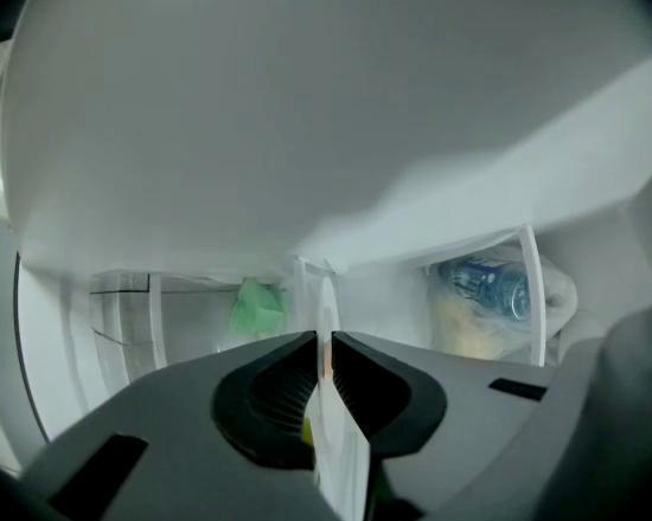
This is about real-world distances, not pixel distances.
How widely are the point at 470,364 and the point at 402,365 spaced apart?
0.094ft

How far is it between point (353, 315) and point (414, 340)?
15.3 centimetres

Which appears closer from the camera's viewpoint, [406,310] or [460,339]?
[460,339]

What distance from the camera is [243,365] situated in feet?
0.223

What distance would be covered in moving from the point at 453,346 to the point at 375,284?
0.206 meters

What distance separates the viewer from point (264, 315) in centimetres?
32.1

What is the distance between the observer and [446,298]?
306mm

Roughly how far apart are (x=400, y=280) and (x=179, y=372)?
15.93 inches

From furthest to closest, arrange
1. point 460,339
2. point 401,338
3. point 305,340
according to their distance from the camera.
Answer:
point 401,338 > point 460,339 > point 305,340

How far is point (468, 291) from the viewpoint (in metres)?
0.234

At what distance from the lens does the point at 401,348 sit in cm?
8.1

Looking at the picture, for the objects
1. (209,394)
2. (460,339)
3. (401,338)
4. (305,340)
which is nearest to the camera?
(209,394)

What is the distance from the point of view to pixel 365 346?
8.8 cm

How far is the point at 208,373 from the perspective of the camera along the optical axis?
2.31 inches

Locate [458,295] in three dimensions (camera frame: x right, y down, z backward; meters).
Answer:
(0.230, 0.065, -0.271)

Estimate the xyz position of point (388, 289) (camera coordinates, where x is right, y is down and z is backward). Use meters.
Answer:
(0.140, 0.067, -0.393)

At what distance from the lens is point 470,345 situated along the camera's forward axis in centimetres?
24.7

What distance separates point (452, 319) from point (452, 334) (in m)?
0.032

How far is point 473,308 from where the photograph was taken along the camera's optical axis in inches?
9.62

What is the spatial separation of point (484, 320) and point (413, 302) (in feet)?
0.521

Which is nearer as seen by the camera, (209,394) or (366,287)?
(209,394)

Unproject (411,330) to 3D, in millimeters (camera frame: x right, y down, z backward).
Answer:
(195, 164, -377)
